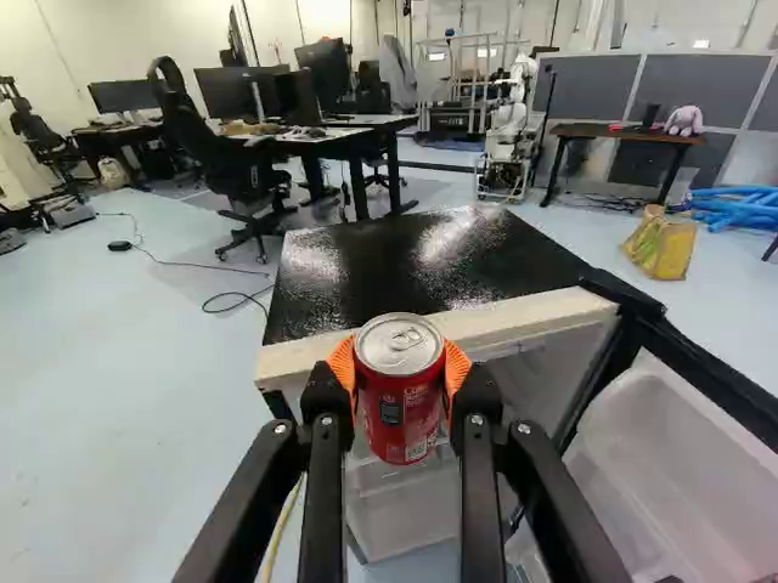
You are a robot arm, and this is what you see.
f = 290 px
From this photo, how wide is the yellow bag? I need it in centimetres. 37.7
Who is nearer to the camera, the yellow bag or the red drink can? red drink can
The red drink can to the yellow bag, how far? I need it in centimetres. 227.1
